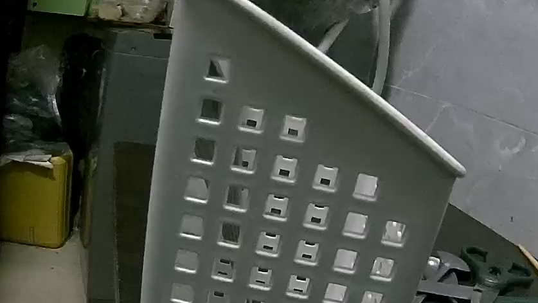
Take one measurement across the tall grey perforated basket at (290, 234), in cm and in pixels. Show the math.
Actual size: about 6.7 cm
Edges: (149, 203), (434, 237)
Size in the image = sqrt((434 - 149)^2 + (237 - 203)^2) = 287 px
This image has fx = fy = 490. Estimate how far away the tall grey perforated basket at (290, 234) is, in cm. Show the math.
Distance from the camera = focal length * actual size / size in the image = 490 * 6.7 / 287 = 11.4 cm
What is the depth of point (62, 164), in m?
1.628
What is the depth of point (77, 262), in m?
1.704
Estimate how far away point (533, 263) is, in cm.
51.8
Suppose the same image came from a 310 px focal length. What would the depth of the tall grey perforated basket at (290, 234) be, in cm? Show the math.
Distance from the camera = focal length * actual size / size in the image = 310 * 6.7 / 287 = 7.2 cm
